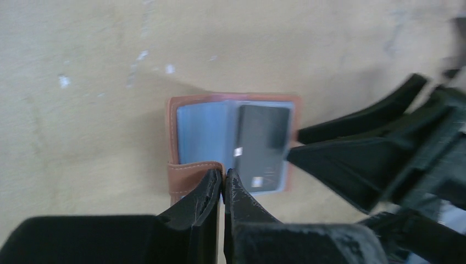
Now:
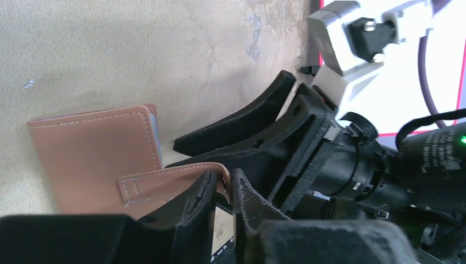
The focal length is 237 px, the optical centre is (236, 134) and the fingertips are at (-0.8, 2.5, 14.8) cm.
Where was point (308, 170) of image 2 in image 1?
[436, 166]
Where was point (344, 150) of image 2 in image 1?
out of view
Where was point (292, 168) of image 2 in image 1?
[418, 159]
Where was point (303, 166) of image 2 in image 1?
[431, 160]
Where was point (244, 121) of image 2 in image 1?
[369, 117]
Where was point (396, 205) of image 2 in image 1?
out of view
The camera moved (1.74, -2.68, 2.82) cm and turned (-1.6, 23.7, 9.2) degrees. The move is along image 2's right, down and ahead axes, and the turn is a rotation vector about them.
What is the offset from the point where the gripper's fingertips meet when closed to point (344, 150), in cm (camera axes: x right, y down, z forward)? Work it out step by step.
Match in image 1: out of view, so can't triangulate
Depth by eye: about 17.4 cm
Right of the camera = (x - centre x) * depth / focal length = (344 - 236) * 17.4 / 237 = 7.9 cm
Down from the camera = (y - centre y) * depth / focal length = (150 - 134) * 17.4 / 237 = 1.2 cm
From the fingertips = (right, down, depth) - fingertips = (7.9, 1.2, 17.4) - (-0.8, 2.5, 14.8) = (8.7, -1.3, 2.6) cm
Between the fingers? no
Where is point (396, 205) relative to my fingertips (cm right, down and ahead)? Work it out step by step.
Match in image 1: out of view, so can't triangulate
Depth by eye: about 19.0 cm
Right of the camera: about 13.0 cm
Down from the camera: about 5.8 cm
From the fingertips = (right, down, depth) - fingertips = (13.0, 5.8, 19.0) - (-0.8, 2.5, 14.8) = (13.8, 3.3, 4.2) cm
Between the fingers? no
